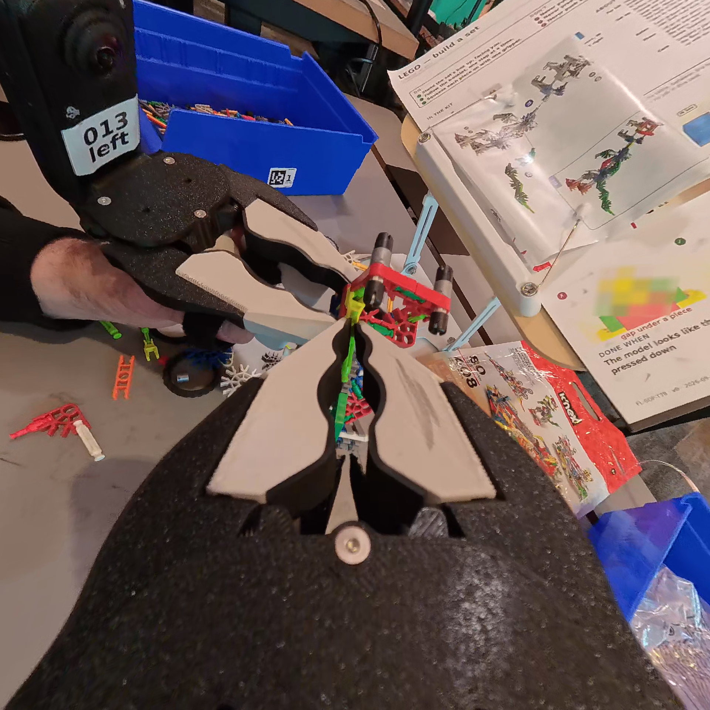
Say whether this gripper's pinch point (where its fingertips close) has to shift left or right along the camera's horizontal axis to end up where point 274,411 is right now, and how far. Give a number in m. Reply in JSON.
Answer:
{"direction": "left", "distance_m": 0.023}

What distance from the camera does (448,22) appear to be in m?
2.020

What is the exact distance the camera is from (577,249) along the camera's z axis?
0.801ft

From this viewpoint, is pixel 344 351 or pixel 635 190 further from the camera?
pixel 635 190

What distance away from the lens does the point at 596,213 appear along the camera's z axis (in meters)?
0.245

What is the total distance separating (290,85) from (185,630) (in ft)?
2.233

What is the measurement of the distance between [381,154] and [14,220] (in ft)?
2.110

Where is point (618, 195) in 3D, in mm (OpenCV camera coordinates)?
(211, -128, 238)

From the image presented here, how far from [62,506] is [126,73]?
0.816ft

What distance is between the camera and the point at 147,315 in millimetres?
185

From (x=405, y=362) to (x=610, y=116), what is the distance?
1.018 ft

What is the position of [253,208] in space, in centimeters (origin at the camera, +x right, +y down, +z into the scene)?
(-5.9, -8.5, 17.4)

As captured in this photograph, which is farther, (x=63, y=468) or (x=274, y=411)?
(x=63, y=468)

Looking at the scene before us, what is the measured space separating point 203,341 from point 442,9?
3060 millimetres

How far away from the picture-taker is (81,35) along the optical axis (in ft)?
0.330

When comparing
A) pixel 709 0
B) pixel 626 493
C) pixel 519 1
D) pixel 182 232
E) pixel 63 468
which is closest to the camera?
pixel 182 232

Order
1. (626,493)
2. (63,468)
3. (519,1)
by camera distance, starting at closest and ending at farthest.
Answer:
1. (63,468)
2. (519,1)
3. (626,493)

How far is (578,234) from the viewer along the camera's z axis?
0.241 metres

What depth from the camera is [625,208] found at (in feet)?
0.773

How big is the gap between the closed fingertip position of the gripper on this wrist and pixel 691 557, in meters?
0.487

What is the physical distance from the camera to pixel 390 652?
4.0 cm

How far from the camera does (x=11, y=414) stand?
0.683ft

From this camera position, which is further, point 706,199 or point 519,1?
point 519,1

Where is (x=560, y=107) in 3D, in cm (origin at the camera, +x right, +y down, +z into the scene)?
(18.5, -22.4, 26.9)

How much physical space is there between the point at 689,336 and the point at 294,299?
10.59 inches

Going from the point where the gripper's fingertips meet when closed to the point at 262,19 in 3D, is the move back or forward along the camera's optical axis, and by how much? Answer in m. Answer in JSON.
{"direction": "forward", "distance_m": 0.453}

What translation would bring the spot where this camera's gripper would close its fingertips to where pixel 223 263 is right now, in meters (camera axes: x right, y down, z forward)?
(-0.068, -0.032, 0.001)
